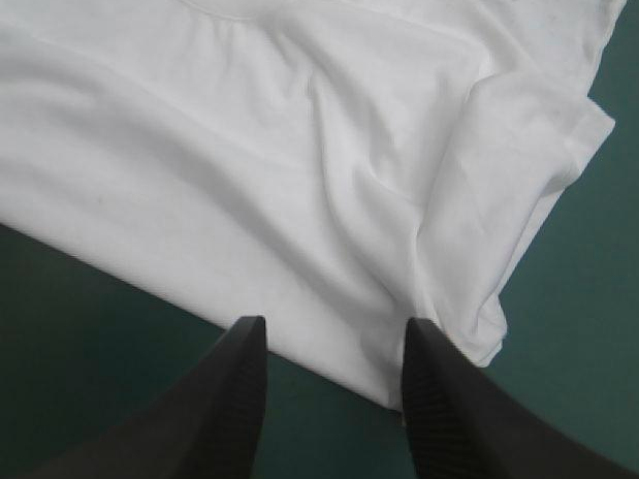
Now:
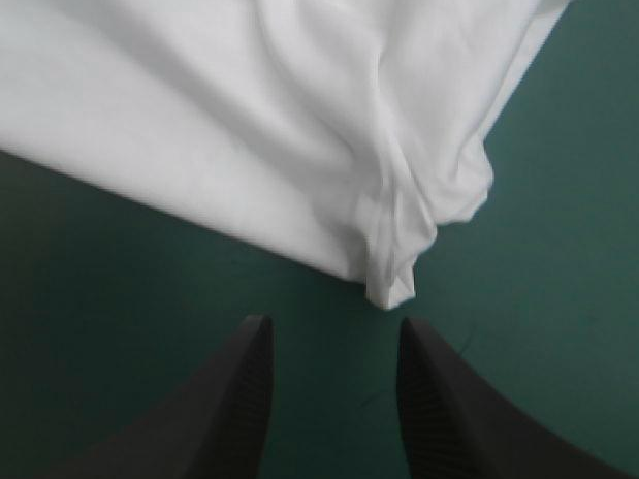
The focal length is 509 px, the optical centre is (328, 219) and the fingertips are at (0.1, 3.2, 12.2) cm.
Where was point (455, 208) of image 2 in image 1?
[476, 357]
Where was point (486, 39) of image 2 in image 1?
[498, 225]
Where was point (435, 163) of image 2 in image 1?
[459, 320]
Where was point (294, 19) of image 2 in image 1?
[353, 193]
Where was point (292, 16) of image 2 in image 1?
[352, 191]
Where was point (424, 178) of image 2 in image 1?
[451, 331]
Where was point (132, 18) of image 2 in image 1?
[231, 185]
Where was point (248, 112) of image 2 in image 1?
[314, 262]
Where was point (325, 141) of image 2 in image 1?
[373, 290]
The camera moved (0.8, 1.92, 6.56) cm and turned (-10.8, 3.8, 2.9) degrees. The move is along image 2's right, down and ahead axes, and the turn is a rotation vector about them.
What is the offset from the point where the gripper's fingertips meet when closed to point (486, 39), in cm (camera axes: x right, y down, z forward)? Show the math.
Match in image 1: (498, 225)
Lens distortion: small
Without the rotation = (498, 225) rotated by (10.8, -3.8, -2.9) degrees = (461, 121)
Shift in y = 121 - 39 = 82 px
Pixels from centre = 121 - 219 = -98 px
Depth = (focal length * move down - pixels from centre * move ahead) / shift = (509 * 1.92 - (-98) * 6.56) / 82 = (977.28 - (-642.88)) / 82 = 1620.16 / 82 = 19.8 cm
Right of the camera = (x - centre x) * depth / focal length = (486 - 328) * 19.8 / 509 = 6.1 cm
Down from the camera = (y - centre y) * depth / focal length = (39 - 219) * 19.8 / 509 = -7.0 cm
From the fingertips = (right, down, depth) - fingertips = (6.1, -7.0, 19.8) - (0.1, 3.2, 12.2) = (6.0, -10.2, 7.6) cm
If I closed now, would that point be between the fingertips? no
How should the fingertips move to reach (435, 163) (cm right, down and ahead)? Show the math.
Match in image 1: (459, 320)
Lens distortion: small
Without the rotation = (459, 320) rotated by (10.8, -3.8, -2.9) degrees = (424, 216)
Shift in y = 216 - 163 = 53 px
Pixels from centre = 216 - 219 = -3 px
Depth = (focal length * move down - pixels from centre * move ahead) / shift = (509 * 1.92 - (-3) * 6.56) / 53 = (977.28 - (-19.68)) / 53 = 996.96 / 53 = 18.8 cm
Right of the camera = (x - centre x) * depth / focal length = (435 - 328) * 18.8 / 509 = 4.0 cm
Down from the camera = (y - centre y) * depth / focal length = (163 - 219) * 18.8 / 509 = -2.1 cm
From the fingertips = (right, down, depth) - fingertips = (4.0, -2.1, 18.8) - (0.1, 3.2, 12.2) = (3.9, -5.3, 6.6) cm
If I closed now, would that point be between the fingertips? no
